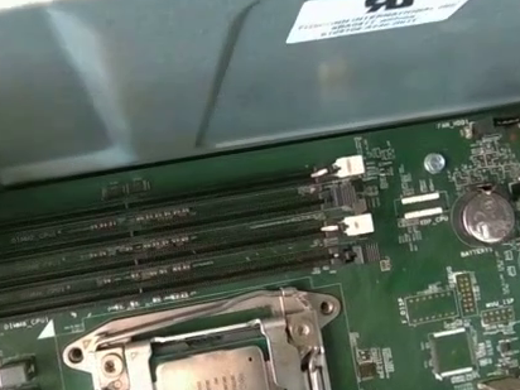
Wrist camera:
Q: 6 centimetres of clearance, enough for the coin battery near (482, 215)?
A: yes
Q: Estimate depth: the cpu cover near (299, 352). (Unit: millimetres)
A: 180
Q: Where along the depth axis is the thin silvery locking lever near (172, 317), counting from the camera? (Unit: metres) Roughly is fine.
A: 0.18
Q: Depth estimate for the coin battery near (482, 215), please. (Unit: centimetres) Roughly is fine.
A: 19
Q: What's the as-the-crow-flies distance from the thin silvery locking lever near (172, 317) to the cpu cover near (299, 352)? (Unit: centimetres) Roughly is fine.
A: 5
